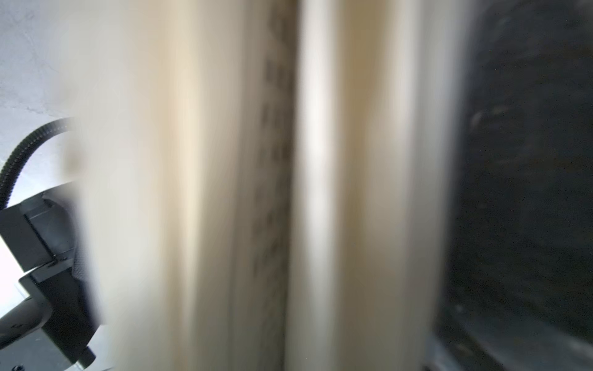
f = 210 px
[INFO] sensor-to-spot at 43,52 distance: 10.4 inches
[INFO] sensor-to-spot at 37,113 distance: 11.3 inches
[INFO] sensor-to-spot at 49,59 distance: 10.6 inches
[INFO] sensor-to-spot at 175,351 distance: 2.4 inches
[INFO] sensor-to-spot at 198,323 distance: 2.5 inches
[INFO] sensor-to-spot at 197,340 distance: 2.6 inches
